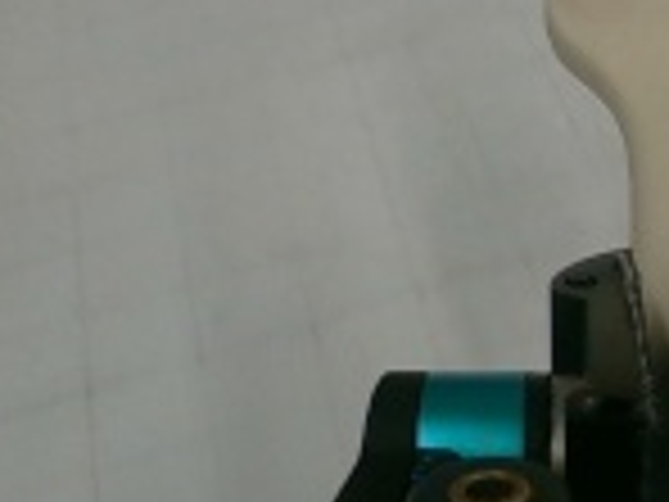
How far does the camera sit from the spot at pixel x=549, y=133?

Depth: 23.7 centimeters.

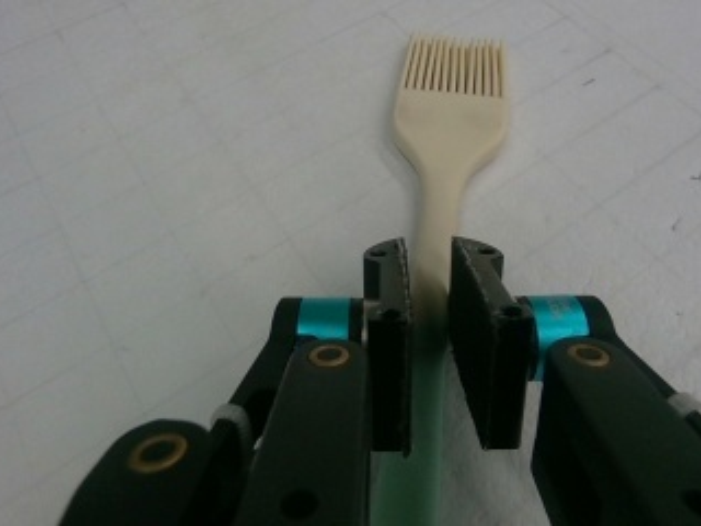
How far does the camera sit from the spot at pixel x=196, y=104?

Depth: 14.7 centimeters.

